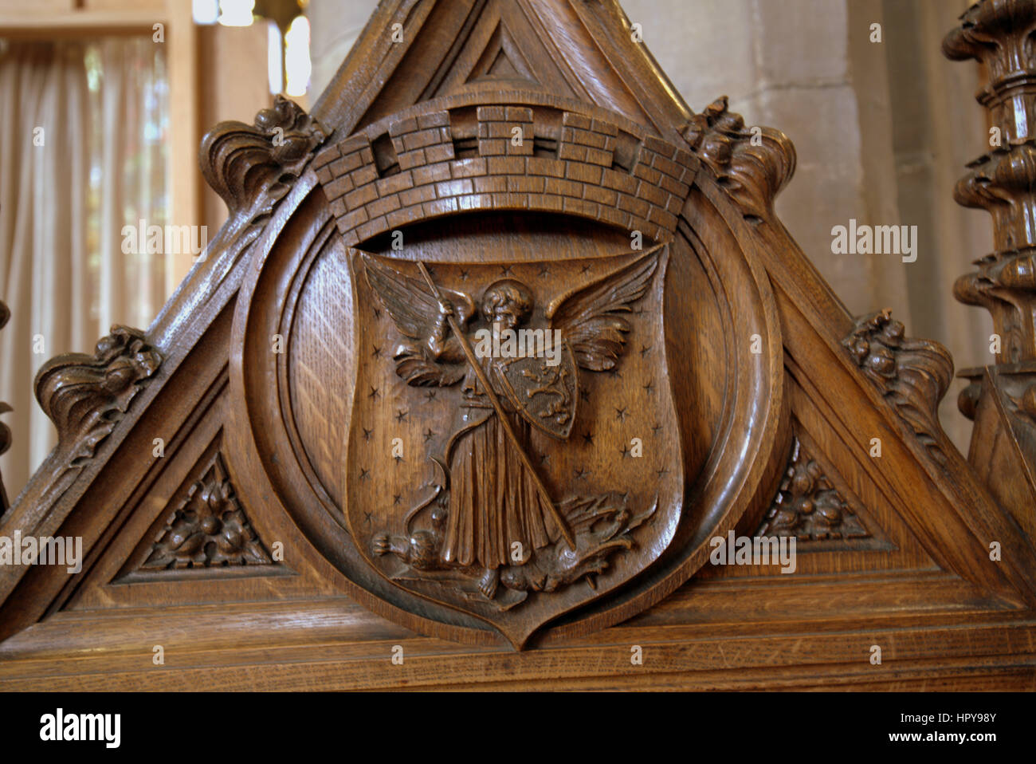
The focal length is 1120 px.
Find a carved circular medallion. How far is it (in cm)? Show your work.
Pixel: (510, 368)
Endpoints: (241, 293), (779, 446)
Size in the image = √((779 - 241)² + (446 - 293)²) = 559 px
True size ≈ 42.7 cm
Depth = focal length · true size / size in the image = 1120 · 42.7 / 559 = 85.6 cm
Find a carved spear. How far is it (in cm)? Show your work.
Pixel: (500, 410)
Endpoints: (420, 262), (575, 549)
Size in the image = √((575 - 420)² + (549 - 262)²) = 326 px
True size ≈ 24.2 cm
Depth = focal length · true size / size in the image = 1120 · 24.2 / 326 = 83.1 cm
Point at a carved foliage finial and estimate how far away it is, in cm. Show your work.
Pixel: (904, 372)
Endpoints: (866, 317), (945, 460)
Size in the image = √((945 - 866)² + (460 - 317)²) = 163 px
True size ≈ 12.7 cm
Depth = focal length · true size / size in the image = 1120 · 12.7 / 163 = 87.3 cm
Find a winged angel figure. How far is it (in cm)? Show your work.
Pixel: (504, 415)
Endpoints: (489, 596), (514, 282)
Size in the image = √((514 - 489)² + (596 - 282)²) = 315 px
True size ≈ 23.6 cm
Depth = focal length · true size / size in the image = 1120 · 23.6 / 315 = 83.9 cm
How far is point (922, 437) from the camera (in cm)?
87.1
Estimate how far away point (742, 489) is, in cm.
86.3
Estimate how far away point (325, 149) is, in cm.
85.0
